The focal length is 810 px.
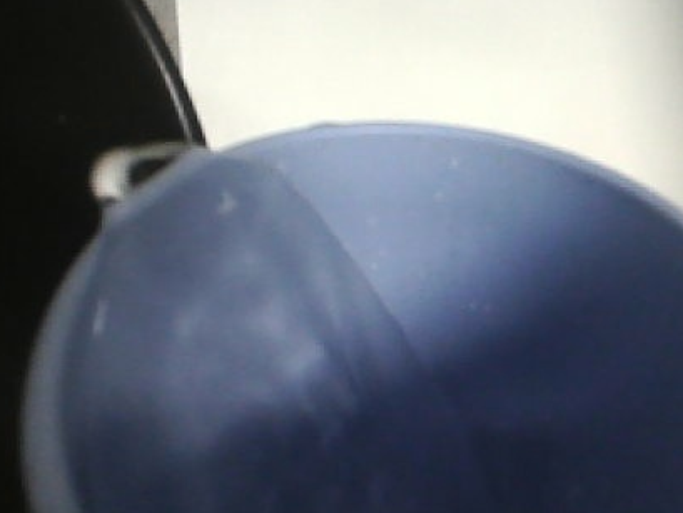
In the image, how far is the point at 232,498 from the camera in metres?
0.089

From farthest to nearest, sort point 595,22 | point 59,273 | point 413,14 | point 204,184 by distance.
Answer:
point 413,14, point 595,22, point 59,273, point 204,184

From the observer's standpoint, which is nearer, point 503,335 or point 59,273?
point 503,335

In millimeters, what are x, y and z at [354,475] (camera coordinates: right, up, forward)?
(2, -31, 117)

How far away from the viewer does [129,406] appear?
0.093 metres

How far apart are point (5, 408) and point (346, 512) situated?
0.401ft

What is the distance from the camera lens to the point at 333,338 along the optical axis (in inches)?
4.48

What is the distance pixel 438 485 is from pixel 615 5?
29.1 centimetres

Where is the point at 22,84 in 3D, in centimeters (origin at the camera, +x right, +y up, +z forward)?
(-7.3, 4.0, 19.8)

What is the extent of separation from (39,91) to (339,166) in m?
0.114

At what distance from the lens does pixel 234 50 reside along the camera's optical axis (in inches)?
17.24

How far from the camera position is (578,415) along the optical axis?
10.4cm

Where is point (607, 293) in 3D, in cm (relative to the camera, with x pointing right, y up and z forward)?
(3.5, -0.5, 10.4)

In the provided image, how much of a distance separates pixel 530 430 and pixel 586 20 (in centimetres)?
29.1

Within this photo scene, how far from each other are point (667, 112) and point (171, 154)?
23.3cm

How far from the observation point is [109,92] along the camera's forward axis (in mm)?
192

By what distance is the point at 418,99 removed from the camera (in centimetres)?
38.6

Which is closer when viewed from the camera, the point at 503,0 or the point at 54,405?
the point at 54,405

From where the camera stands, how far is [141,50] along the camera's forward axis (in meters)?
0.184

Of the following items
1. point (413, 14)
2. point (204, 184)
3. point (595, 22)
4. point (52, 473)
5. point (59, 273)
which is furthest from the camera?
point (413, 14)

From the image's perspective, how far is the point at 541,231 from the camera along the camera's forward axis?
10.9cm
